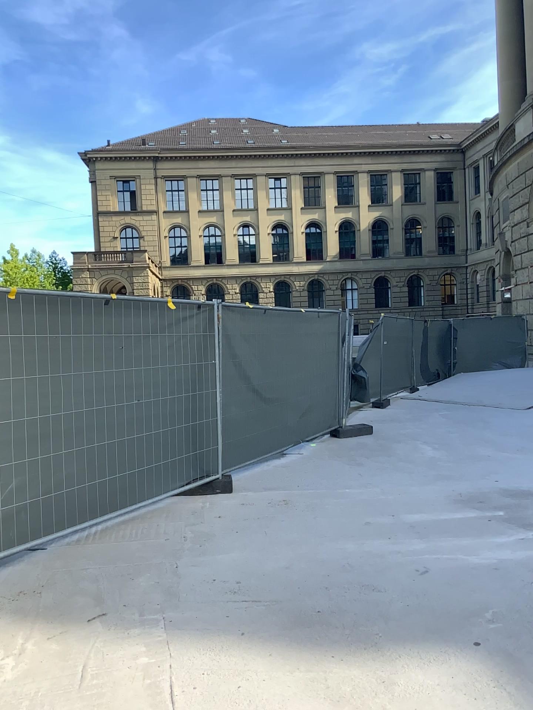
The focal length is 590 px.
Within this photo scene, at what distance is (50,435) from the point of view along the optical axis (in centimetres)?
459

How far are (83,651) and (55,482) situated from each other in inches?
70.4

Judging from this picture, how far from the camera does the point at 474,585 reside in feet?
12.2

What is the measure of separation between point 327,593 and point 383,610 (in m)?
0.37

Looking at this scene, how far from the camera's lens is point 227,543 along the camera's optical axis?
14.7 ft

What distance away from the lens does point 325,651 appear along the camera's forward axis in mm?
2975

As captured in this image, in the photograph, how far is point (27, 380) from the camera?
4.50 metres

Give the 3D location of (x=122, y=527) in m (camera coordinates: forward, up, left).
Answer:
(4.86, -1.48, 1.18)

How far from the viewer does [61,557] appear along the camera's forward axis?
4.22m

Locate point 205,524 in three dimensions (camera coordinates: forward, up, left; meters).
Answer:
(4.92, -1.48, 0.50)

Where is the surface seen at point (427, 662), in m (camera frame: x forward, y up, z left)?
(2.86, -1.53, -0.79)

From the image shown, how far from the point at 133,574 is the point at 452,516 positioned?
8.74 feet

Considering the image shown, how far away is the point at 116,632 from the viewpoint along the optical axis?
10.4 ft

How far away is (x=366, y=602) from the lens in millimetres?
3500

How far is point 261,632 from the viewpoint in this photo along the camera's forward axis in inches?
125
